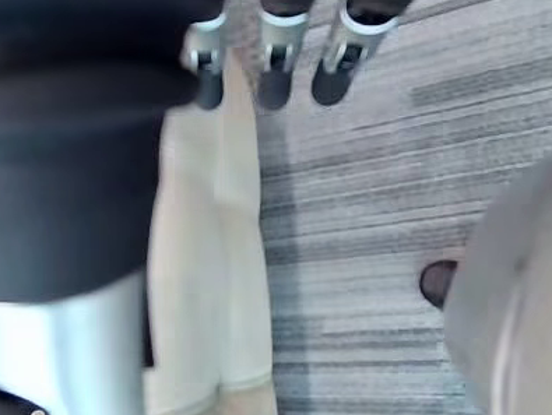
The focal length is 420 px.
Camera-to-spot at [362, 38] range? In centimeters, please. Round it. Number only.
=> 13
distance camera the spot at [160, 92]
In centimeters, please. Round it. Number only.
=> 5
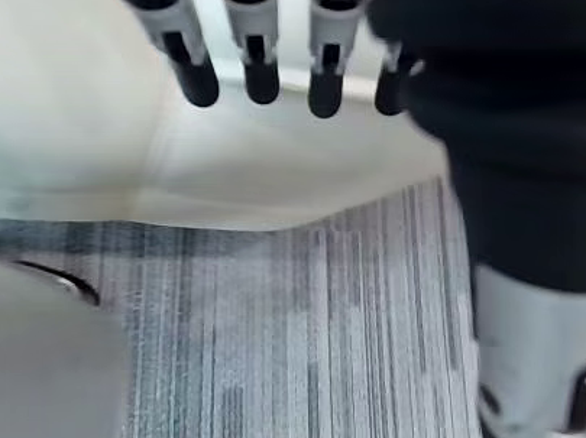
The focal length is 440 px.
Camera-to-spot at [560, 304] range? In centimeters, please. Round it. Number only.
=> 9
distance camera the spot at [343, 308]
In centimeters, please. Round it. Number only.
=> 67
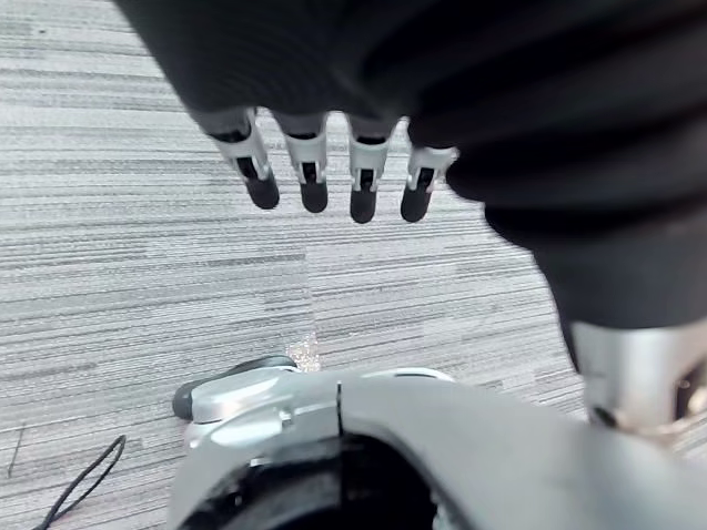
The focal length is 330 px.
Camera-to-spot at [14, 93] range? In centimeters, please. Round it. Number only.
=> 51
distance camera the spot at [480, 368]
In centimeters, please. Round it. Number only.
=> 66
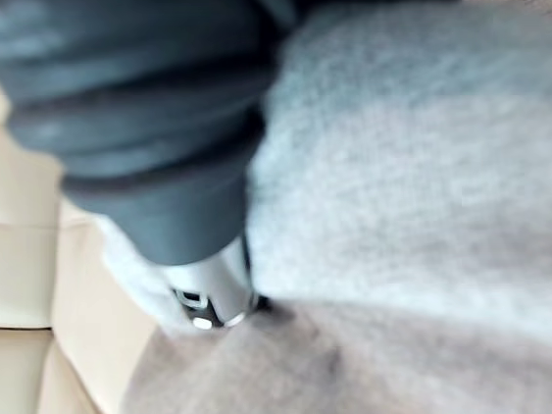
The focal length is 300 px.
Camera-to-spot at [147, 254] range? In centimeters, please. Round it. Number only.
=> 7
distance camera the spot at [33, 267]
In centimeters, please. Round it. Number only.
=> 84
